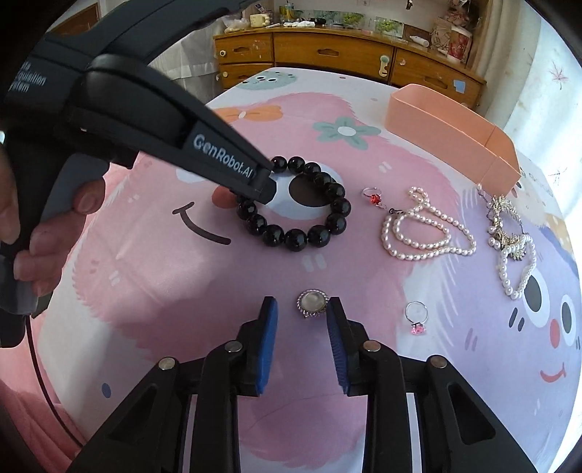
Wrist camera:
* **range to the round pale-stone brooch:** 14 cm
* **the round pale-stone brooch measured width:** 2 cm
